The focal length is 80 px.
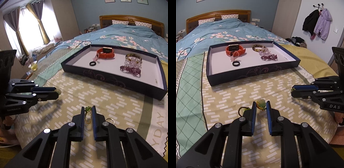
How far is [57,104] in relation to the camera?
170 millimetres

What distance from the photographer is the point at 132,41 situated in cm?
59.3

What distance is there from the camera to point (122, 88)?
15.9 cm

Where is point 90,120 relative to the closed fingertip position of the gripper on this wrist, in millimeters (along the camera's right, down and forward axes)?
(4, 17, 2)

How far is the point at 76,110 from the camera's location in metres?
0.148

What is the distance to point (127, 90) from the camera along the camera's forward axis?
153 mm

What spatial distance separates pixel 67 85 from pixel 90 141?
149mm

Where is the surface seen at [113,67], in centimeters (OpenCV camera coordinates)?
(8.4, -4.9, 21.9)

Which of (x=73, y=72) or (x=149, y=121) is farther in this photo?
(x=73, y=72)

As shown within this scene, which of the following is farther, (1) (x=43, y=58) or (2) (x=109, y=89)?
(1) (x=43, y=58)

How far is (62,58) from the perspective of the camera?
0.368 metres

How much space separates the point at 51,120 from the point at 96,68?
0.186 metres

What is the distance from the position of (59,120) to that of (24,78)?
33.1 cm

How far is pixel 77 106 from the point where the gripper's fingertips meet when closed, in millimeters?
36

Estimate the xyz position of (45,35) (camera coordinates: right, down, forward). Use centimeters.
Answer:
(-121.3, -153.2, 193.0)

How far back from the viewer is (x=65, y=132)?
6.3 centimetres

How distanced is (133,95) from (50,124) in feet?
0.590

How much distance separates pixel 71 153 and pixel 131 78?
0.555 ft

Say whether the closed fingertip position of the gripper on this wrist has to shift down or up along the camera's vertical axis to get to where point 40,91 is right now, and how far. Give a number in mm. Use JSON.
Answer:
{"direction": "up", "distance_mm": 31}

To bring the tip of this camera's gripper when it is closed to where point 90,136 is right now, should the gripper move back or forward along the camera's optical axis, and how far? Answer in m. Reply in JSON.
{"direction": "back", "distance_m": 0.020}

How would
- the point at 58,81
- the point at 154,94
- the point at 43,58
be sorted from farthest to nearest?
1. the point at 43,58
2. the point at 58,81
3. the point at 154,94

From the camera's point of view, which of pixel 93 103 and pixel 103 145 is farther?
pixel 93 103

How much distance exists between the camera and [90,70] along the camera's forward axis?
18.5cm

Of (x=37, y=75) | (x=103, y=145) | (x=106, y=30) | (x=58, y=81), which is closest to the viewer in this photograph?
(x=103, y=145)

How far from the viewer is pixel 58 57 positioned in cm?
39.8

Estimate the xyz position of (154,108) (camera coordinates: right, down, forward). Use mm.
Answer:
(137, 45, 104)

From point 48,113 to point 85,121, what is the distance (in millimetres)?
88
